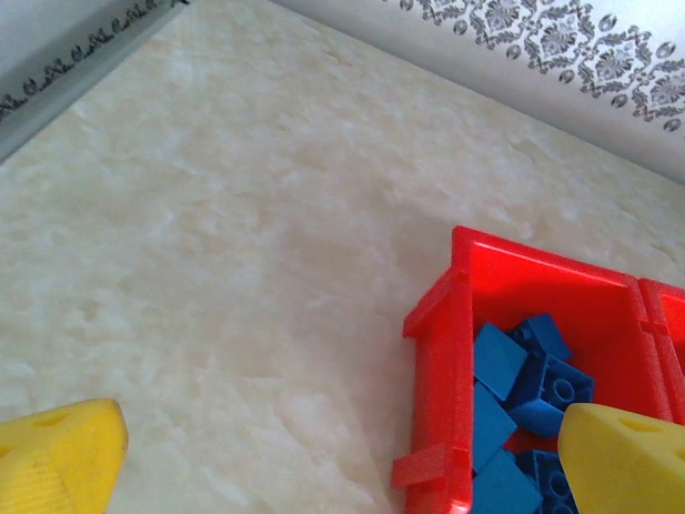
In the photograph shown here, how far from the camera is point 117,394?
230mm

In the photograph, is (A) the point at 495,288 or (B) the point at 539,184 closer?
(A) the point at 495,288

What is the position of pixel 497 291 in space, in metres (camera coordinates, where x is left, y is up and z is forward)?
(-0.098, -0.022, 0.276)

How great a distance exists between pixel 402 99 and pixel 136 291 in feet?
0.992

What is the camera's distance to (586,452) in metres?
0.085

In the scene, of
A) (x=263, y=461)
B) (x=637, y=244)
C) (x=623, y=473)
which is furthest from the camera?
(x=637, y=244)

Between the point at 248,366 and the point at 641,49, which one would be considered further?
the point at 641,49

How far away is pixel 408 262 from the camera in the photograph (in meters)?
0.324

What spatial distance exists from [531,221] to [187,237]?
0.932 ft

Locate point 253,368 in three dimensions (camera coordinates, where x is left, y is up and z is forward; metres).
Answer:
(0.052, -0.065, 0.255)

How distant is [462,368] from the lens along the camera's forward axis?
200 mm

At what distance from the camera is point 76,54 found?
401mm

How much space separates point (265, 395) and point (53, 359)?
11.6cm

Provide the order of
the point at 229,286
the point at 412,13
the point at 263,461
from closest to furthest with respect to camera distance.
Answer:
1. the point at 263,461
2. the point at 229,286
3. the point at 412,13

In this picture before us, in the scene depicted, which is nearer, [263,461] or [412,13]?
[263,461]

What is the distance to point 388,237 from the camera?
13.09 inches

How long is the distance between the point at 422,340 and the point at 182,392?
145 mm

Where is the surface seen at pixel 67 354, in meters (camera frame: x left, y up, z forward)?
(0.150, -0.053, 0.234)

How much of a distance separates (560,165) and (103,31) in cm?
46.6

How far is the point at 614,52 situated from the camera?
1.363 feet

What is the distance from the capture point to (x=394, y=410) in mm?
263

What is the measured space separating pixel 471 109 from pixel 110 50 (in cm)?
35.2

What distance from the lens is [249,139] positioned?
35.1 centimetres
